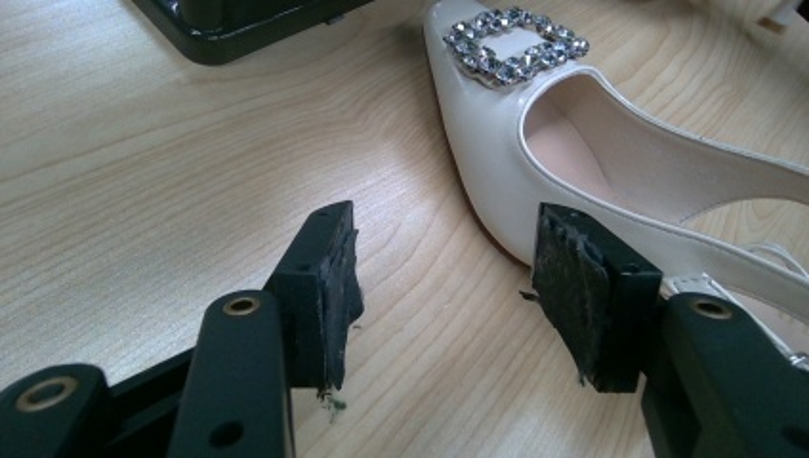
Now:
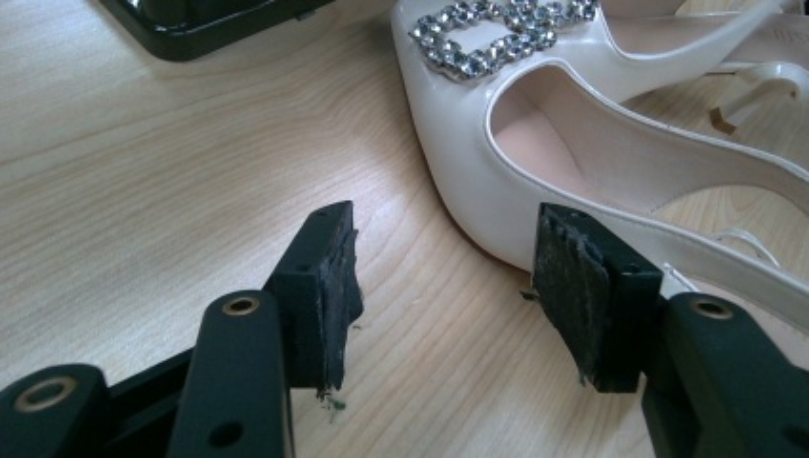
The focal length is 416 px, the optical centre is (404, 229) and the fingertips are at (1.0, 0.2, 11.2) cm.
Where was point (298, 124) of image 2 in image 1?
[329, 129]
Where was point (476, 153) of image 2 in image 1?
[508, 159]
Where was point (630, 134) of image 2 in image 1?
[660, 144]
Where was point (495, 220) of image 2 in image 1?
[524, 225]
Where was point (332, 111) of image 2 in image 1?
[362, 115]
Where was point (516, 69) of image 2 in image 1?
[549, 77]
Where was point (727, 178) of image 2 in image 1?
[761, 190]
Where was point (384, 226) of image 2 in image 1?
[414, 230]
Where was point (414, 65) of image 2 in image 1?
[447, 71]
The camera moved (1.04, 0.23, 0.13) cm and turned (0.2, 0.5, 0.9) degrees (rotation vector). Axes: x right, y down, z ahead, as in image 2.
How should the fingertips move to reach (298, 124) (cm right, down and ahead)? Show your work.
Match in image 1: (329, 129)
Lens distortion: small
With the camera's turn undone = (329, 129) rotated by (-0.2, -0.5, -0.9) degrees = (324, 132)
Shift in x = 324 − 298 = 26 px
Pixels from centre = 324 − 404 = -80 px
Depth = (focal length × move right − pixels from centre × move ahead) ÷ shift = (416 × 1.04 − (-80) × 0.13) ÷ 26 = (432.64 − (-10.4)) ÷ 26 = 443.04 ÷ 26 = 17.0 cm
Right of the camera = (x − centre x) × depth ÷ focal length = (298 − 404) × 17.0 ÷ 416 = -4.3 cm
Down from the camera = (y − centre y) × depth ÷ focal length = (124 − 229) × 17.0 ÷ 416 = -4.3 cm
Offset = (right, down, depth) − fingertips = (-4.3, -4.3, 17.0) − (1.0, 0.2, 11.2) = (-5.3, -4.5, 5.8) cm
Between the fingers? no
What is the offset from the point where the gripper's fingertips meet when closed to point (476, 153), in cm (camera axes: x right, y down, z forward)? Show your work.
Match in image 1: (508, 159)
Lens distortion: small
With the camera's turn undone = (508, 159) rotated by (-0.2, -0.5, -0.9) degrees = (503, 159)
Shift in x = 503 − 476 = 27 px
Pixels from centre = 503 − 404 = 99 px
Depth = (focal length × move right − pixels from centre × move ahead) ÷ shift = (416 × 1.04 − 99 × 0.13) ÷ 27 = (432.64 − 12.87) ÷ 27 = 419.77 ÷ 27 = 15.5 cm
Right of the camera = (x − centre x) × depth ÷ focal length = (476 − 404) × 15.5 ÷ 416 = 2.7 cm
Down from the camera = (y − centre y) × depth ÷ focal length = (153 − 229) × 15.5 ÷ 416 = -2.8 cm
Offset = (right, down, depth) − fingertips = (2.7, -2.8, 15.5) − (1.0, 0.2, 11.2) = (1.7, -3.0, 4.3) cm
Between the fingers? no
